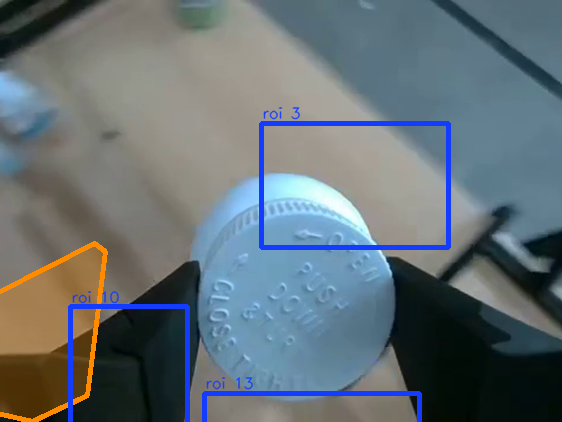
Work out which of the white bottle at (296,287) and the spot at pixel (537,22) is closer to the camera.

the white bottle at (296,287)

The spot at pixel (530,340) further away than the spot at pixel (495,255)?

no

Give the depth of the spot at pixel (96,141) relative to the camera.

about 0.483 meters

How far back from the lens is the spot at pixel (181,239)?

about 0.452 meters

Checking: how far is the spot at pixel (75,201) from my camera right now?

about 0.455 meters

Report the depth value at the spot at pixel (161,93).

about 0.348 meters

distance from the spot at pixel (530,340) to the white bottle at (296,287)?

about 0.047 meters

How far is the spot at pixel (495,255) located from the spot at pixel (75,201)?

about 0.521 meters

